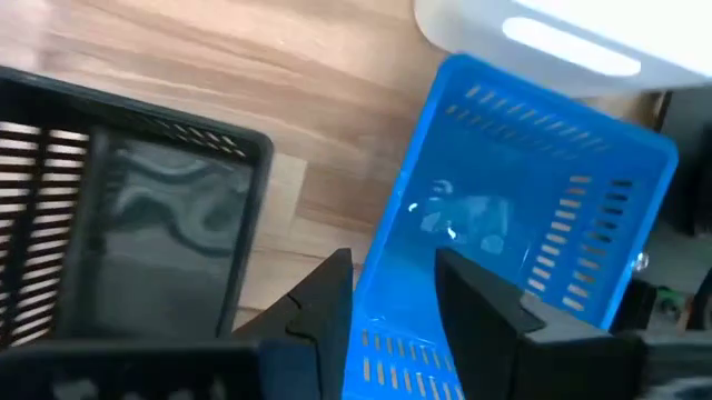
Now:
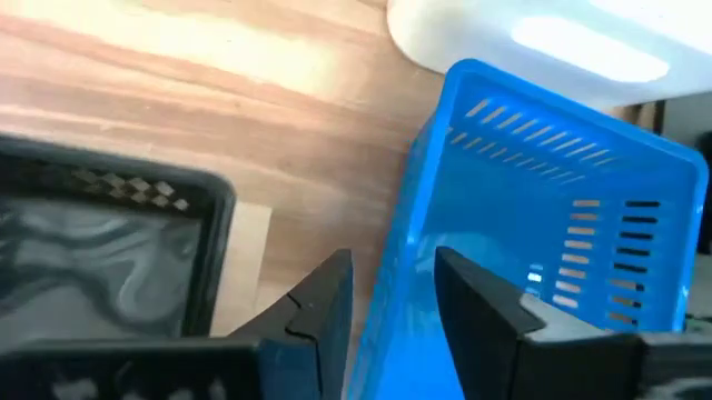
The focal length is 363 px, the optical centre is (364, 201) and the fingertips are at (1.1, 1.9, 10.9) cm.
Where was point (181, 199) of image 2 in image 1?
[241, 150]
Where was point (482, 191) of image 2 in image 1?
[484, 160]
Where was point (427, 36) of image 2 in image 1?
[442, 27]
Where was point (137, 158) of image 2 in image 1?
[213, 117]
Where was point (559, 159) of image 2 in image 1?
[552, 138]
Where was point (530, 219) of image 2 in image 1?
[528, 188]
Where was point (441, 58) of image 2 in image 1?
[453, 44]
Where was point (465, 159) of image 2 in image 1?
[469, 133]
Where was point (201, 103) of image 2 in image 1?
[261, 76]
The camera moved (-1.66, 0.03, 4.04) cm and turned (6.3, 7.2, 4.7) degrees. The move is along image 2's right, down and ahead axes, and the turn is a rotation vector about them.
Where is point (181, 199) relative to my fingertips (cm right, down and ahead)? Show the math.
Match in image 1: (241, 150)
Lens distortion: small
Without the rotation = (241, 150) rotated by (-6.3, -7.2, -4.7) degrees = (186, 201)
Disparity in x = 186 − 181 = 5 px, too small to triangulate
Depth by eye ≈ 13.8 cm
Right of the camera = (x − centre x) × depth ÷ focal length = (181 − 364) × 13.8 ÷ 363 = -7.0 cm
Down from the camera = (y − centre y) × depth ÷ focal length = (199 − 201) × 13.8 ÷ 363 = -0.1 cm
From the fingertips = (right, down, depth) − fingertips = (-7.0, -0.1, 13.8) − (1.1, 1.9, 10.9) = (-8.1, -2.0, 2.9) cm
Would closing now pinch that exact spot? no
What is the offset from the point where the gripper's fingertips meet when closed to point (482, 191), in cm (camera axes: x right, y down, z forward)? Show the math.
Match in image 1: (484, 160)
Lens distortion: small
Without the rotation = (484, 160) rotated by (-6.3, -7.2, -4.7) degrees = (433, 193)
Disparity in x = 433 − 482 = -49 px
Pixels from centre = 433 − 364 = 69 px
Depth = (focal length × move right − pixels from centre × move ahead) ÷ disparity = (363 × (-1.66) − 69 × 4.04) ÷ (-49) = (-602.58 − 278.76) ÷ (-49) = -881.34 ÷ (-49) = 18.0 cm
Right of the camera = (x − centre x) × depth ÷ focal length = (482 − 364) × 18.0 ÷ 363 = 5.9 cm
Down from the camera = (y − centre y) × depth ÷ focal length = (191 − 201) × 18.0 ÷ 363 = -0.5 cm
From the fingertips = (right, down, depth) − fingertips = (5.9, -0.5, 18.0) − (1.1, 1.9, 10.9) = (4.8, -2.4, 7.1) cm
Would closing now pinch that exact spot? no
